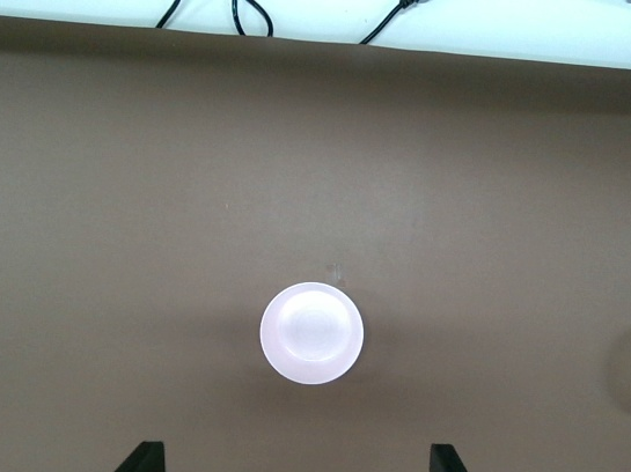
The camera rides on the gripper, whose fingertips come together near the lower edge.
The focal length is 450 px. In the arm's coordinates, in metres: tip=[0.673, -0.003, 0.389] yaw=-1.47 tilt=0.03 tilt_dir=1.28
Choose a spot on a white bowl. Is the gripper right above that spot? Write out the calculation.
White bowl: pixel (313, 323)
Spot straight below the gripper: (328, 307)
Offset right in the image ≈ -0.019 m
Offset up in the image ≈ -0.019 m
Image right, in the arm's axes = (cos(yaw), sin(yaw)) = (cos(-1.47), sin(-1.47)) = (0.101, -0.995)
Image up, in the arm's axes = (-sin(yaw), cos(yaw)) = (0.995, 0.101)
Move = offset right × image right + offset up × image up = -0.019 × (0.101, -0.995) + (-0.019) × (0.995, 0.101) = (-0.021, 0.017) m
Goal = tip + move = (0.673, -0.003) + (-0.021, 0.017) = (0.652, 0.014) m
Distance to move = √((-0.021)² + 0.017²) = 0.027 m
Lined up (within 0.02 m)? 0.027 ≥ 0.02, so no
